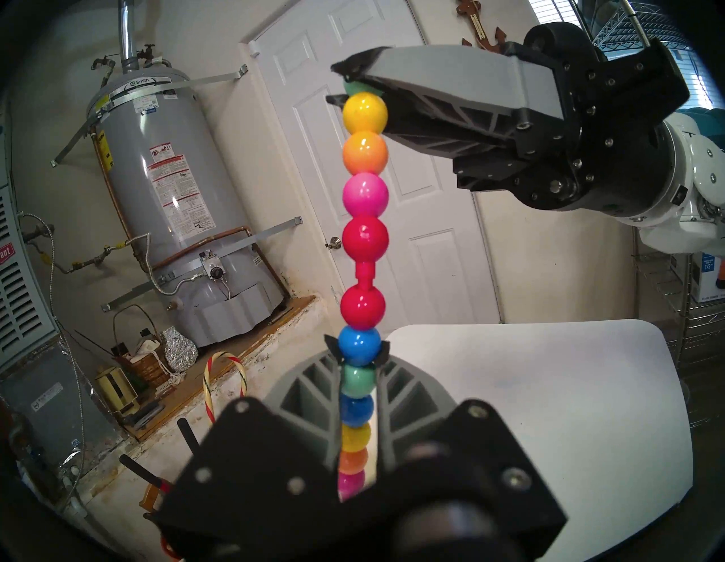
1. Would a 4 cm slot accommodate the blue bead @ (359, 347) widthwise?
Yes.
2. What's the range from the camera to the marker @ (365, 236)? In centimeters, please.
That's 11.4 cm.
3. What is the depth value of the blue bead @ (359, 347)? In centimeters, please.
Roughly 12.0 cm from the viewpoint.
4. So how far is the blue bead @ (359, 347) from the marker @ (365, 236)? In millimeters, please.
They're about 48 mm apart.
